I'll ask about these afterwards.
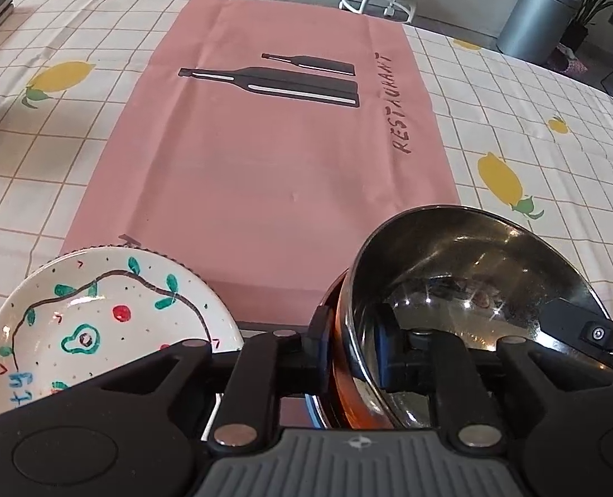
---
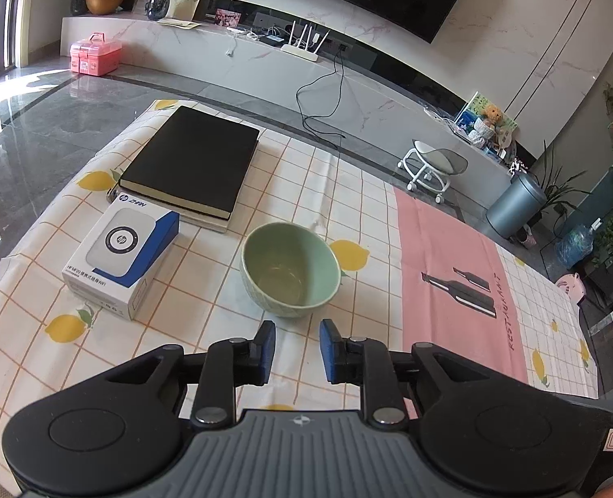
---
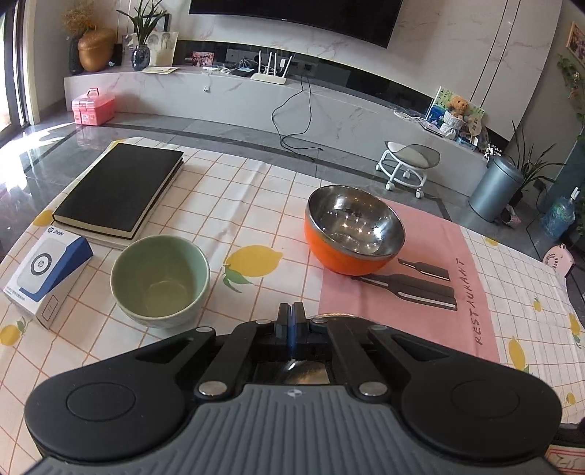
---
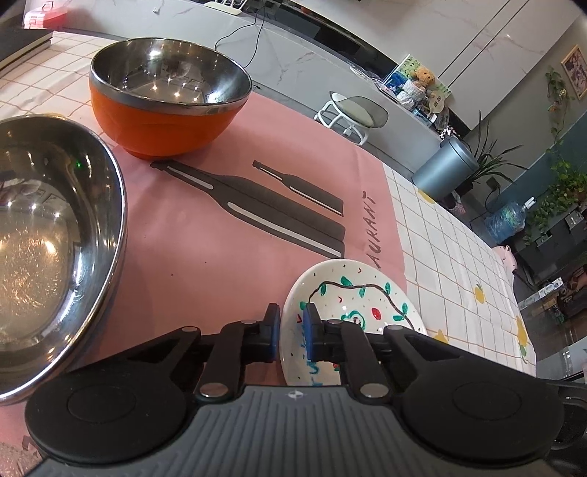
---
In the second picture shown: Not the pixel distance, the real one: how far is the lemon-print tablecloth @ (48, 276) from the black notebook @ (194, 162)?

around 229 millimeters

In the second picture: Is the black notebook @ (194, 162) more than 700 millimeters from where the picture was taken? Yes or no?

no

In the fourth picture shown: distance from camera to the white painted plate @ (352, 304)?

around 199 millimeters

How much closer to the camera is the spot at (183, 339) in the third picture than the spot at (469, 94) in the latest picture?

1304 millimeters

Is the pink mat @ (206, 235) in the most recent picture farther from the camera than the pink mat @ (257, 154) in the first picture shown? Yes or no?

no

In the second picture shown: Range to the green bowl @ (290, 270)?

around 337 millimeters

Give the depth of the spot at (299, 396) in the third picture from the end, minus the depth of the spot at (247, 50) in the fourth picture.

-913 millimeters

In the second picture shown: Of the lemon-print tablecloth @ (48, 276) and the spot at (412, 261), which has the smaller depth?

the lemon-print tablecloth @ (48, 276)

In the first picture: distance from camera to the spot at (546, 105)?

around 486 millimeters

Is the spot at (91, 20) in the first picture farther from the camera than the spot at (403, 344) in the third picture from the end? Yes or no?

yes

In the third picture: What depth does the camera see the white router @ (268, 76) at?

around 1418 millimeters

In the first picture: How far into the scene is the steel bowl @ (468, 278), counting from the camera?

around 188 millimeters

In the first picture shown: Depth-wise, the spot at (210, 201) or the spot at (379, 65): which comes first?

the spot at (210, 201)

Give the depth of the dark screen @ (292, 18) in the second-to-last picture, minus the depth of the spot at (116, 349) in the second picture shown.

963 millimeters

